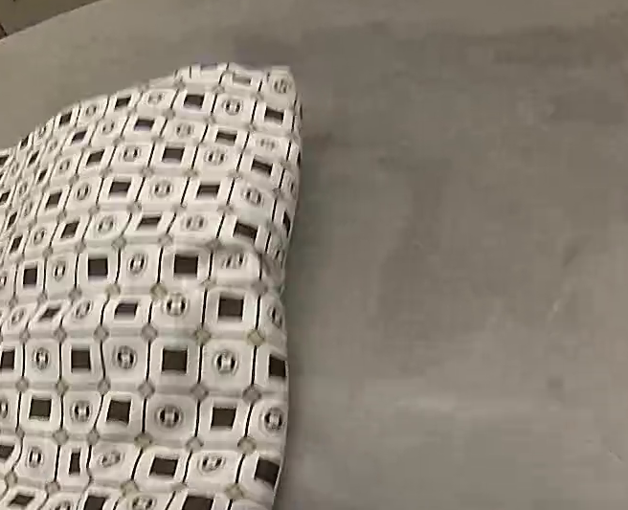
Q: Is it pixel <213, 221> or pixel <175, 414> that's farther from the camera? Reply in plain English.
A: Between pixel <213, 221> and pixel <175, 414>, the more distant from the lens is pixel <213, 221>.
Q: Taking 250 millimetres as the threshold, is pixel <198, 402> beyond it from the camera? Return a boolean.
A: False
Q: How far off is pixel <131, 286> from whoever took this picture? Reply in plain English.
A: Seen from the camera, pixel <131, 286> lies at a depth of 156 millimetres.
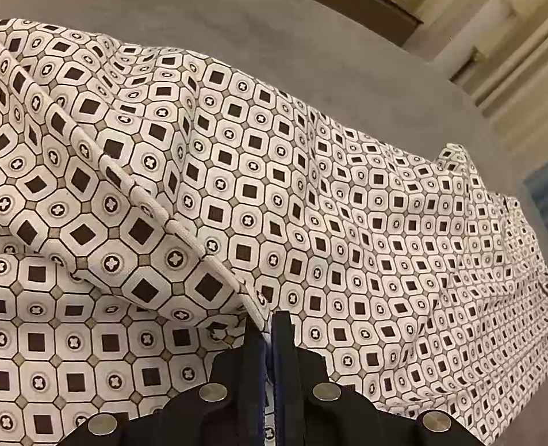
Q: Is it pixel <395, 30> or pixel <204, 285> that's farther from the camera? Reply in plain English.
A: Between pixel <395, 30> and pixel <204, 285>, the more distant from the lens is pixel <395, 30>.
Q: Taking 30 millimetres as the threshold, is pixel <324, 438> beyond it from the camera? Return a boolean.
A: True
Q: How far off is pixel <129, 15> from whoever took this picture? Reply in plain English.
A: Seen from the camera, pixel <129, 15> lies at a depth of 293 millimetres.
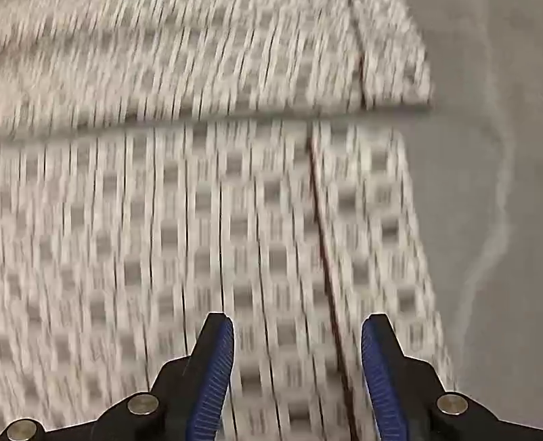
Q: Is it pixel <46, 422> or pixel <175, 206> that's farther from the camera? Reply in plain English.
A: Between pixel <46, 422> and pixel <175, 206>, the more distant from the lens is pixel <175, 206>.
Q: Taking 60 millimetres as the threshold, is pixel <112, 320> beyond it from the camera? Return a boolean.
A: True
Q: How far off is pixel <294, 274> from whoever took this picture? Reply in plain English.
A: Seen from the camera, pixel <294, 274> lies at a depth of 152 millimetres.
